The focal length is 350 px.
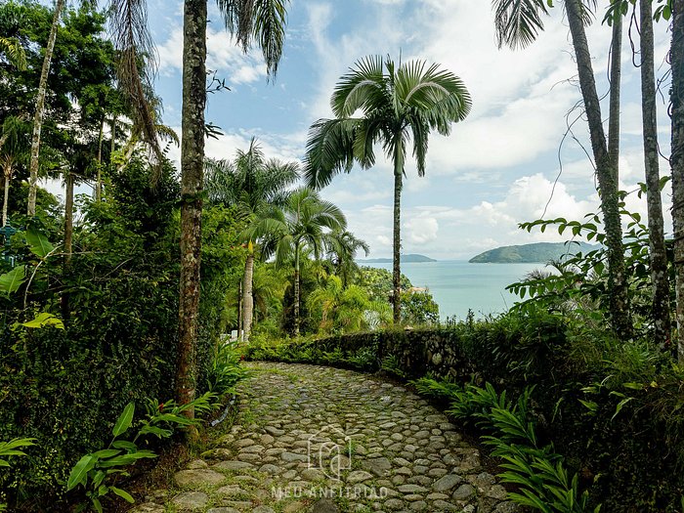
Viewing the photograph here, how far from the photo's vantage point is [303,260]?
1976 cm

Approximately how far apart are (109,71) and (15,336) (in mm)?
19683

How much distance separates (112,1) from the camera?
3706 millimetres

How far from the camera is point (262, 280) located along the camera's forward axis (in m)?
23.3

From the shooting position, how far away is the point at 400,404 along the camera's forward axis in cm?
506

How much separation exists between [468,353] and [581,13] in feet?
12.2

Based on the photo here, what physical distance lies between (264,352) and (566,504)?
30.1ft

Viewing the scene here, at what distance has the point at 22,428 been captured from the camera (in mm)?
2069

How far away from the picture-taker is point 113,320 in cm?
256

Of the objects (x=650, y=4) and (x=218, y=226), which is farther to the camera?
(x=218, y=226)

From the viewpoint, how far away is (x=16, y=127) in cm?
1387

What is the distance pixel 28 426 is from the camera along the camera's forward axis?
2088mm

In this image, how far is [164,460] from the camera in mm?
2974

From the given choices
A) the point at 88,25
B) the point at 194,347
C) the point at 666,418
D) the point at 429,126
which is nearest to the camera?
the point at 666,418

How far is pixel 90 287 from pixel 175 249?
1.24m

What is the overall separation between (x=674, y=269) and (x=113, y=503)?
437 cm

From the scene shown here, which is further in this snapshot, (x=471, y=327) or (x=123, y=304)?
(x=471, y=327)

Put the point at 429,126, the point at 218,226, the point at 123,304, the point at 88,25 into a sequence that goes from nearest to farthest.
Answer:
the point at 123,304 → the point at 218,226 → the point at 429,126 → the point at 88,25

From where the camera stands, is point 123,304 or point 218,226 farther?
point 218,226

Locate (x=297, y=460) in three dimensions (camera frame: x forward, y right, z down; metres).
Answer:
(3.34, -0.43, 1.95)

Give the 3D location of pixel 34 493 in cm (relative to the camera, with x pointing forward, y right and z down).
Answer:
(211, -190, 147)

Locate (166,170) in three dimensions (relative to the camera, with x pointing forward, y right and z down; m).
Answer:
(3.97, -2.02, -0.99)

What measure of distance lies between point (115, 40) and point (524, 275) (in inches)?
269
